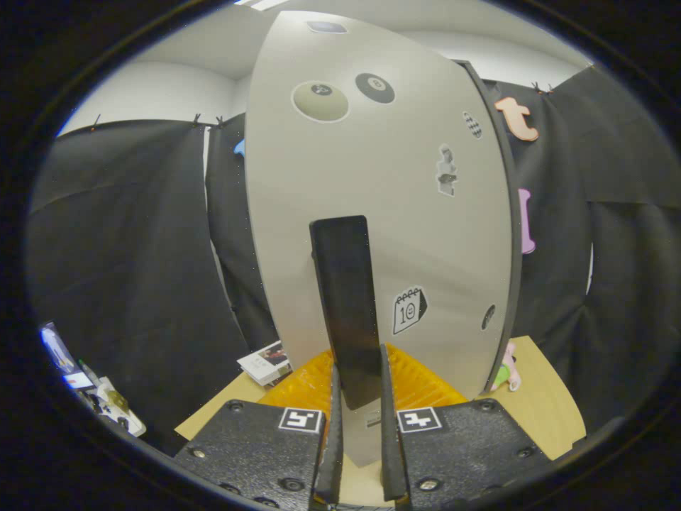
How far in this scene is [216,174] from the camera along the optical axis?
102.3 centimetres

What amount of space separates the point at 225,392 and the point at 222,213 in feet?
3.09

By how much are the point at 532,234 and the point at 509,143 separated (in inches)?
18.92

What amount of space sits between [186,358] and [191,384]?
19.1 centimetres

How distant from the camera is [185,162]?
3.012 feet

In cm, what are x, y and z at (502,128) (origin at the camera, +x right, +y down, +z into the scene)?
(27.4, -25.9, 25.6)

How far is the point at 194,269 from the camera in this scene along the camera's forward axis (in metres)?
0.96

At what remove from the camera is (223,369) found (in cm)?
99.0

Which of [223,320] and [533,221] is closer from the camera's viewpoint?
[533,221]

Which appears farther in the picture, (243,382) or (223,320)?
(223,320)

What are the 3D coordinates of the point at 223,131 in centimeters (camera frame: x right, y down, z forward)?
(-70.4, -82.5, 100.9)

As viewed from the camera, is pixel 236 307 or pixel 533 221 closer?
pixel 533 221

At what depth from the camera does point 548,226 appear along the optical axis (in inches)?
26.35

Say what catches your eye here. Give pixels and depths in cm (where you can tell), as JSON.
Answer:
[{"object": "light wooden tabletop", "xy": [547, 412]}, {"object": "dark vertical bar handle", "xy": [342, 284]}, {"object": "white box", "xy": [267, 363], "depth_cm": 69.2}, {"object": "shoe cabinet door", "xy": [395, 177]}]

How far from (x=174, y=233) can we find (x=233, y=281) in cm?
42.5

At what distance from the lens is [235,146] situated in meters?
0.99

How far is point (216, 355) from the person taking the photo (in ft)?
3.22

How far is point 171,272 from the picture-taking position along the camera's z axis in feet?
2.85
